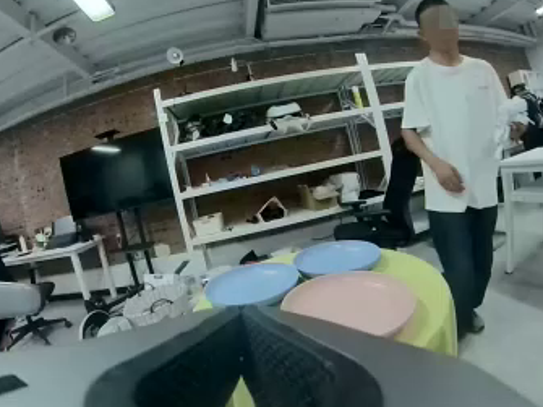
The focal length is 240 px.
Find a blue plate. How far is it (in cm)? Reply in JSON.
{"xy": [339, 257], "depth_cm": 70.6}
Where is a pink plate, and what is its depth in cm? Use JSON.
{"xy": [371, 302], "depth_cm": 43.0}
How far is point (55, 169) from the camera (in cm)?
268.7
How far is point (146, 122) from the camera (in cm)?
271.0
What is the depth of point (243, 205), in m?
2.729
